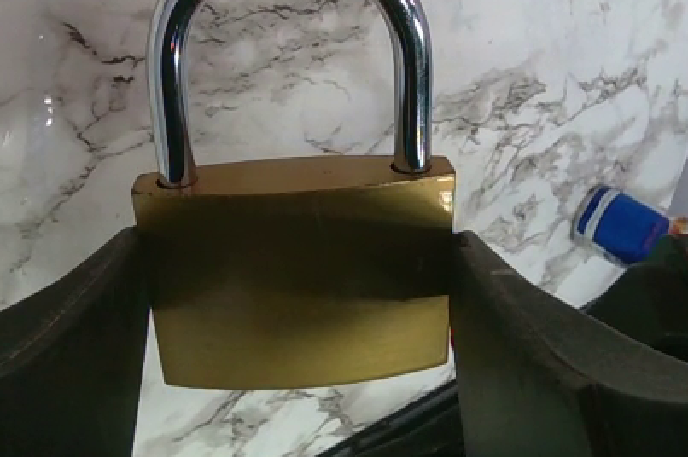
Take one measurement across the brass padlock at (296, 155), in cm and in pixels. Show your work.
Physical span ~ 5.5 cm
Endpoints: (157, 155), (431, 155)
Span in the image = 431 - 157 = 274 px
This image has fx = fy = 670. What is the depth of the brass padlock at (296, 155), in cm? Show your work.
Distance from the camera = focal length * physical span / span in the image = 670 * 5.5 / 274 = 13.4 cm
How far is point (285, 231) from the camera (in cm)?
13.5
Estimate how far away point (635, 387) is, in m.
0.064
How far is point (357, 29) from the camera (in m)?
0.276
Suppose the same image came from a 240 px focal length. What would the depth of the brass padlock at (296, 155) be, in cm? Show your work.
Distance from the camera = focal length * physical span / span in the image = 240 * 5.5 / 274 = 4.8 cm
